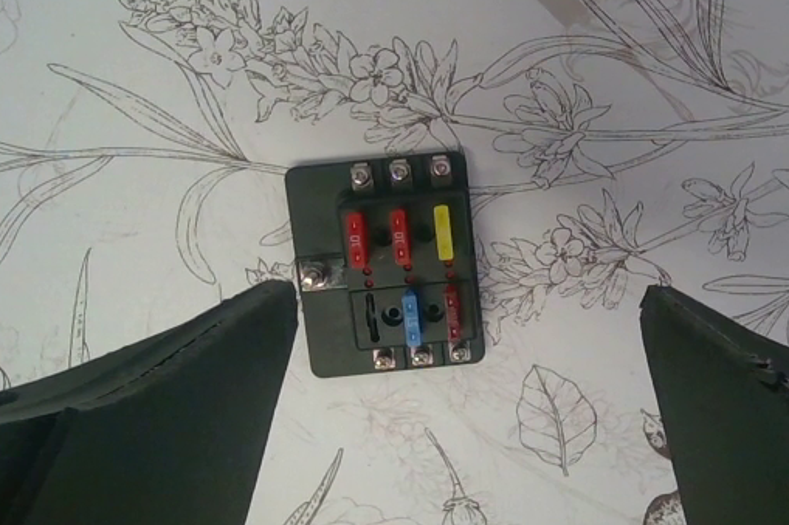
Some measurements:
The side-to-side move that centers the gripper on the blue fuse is 1.7 centimeters to the left.
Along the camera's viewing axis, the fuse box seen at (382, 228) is 22.2 centimeters out.
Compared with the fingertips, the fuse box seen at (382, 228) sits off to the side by 2.9 centimeters to the left.
